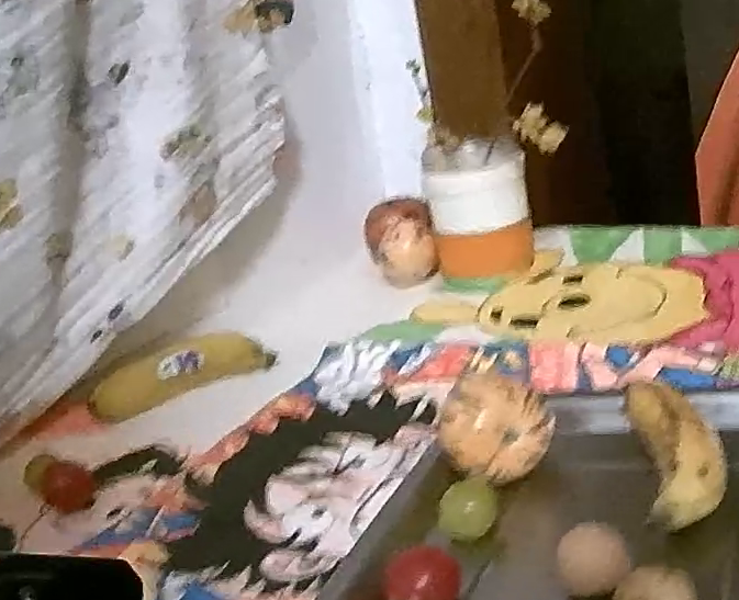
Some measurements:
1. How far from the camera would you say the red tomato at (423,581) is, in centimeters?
29.3
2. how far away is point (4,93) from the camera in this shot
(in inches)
18.2
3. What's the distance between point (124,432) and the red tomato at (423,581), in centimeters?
30.1
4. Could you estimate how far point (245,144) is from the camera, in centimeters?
63.0
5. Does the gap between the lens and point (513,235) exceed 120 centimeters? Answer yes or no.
No
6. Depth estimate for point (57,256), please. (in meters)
0.514
